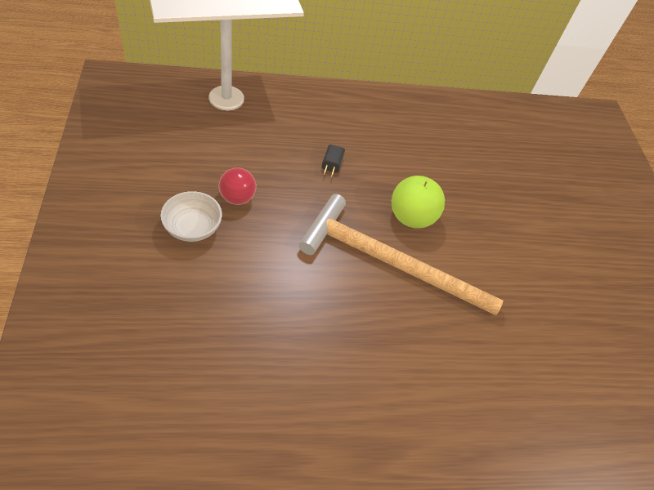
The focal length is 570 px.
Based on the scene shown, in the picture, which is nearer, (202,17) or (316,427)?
(316,427)

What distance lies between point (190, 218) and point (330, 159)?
0.248 m

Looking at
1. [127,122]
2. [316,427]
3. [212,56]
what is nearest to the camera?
[316,427]

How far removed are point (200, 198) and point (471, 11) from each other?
2.880ft

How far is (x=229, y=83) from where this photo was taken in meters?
0.987

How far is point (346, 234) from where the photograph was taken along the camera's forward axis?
85.5cm

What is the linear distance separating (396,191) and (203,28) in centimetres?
76.1

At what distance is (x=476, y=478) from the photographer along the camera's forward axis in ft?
2.278

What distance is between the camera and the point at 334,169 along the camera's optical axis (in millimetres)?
949

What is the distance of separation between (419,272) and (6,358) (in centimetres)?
55.6

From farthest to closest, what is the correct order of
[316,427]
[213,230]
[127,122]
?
[127,122] → [213,230] → [316,427]

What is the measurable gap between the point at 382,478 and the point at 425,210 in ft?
1.258

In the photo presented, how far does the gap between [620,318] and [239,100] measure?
72.1cm

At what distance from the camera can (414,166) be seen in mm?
992

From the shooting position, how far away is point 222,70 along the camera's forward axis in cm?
96.5

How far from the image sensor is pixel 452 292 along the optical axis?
0.831m

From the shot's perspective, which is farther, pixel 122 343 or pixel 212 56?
pixel 212 56

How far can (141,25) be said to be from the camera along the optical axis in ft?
4.398

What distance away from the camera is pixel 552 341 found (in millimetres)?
822

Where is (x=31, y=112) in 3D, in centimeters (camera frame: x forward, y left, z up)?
(205.0, 106.3, 47.8)

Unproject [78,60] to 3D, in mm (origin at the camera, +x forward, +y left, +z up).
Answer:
(2242, 976, 725)

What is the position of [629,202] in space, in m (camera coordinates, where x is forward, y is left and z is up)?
(1.012, -0.536, 0.075)
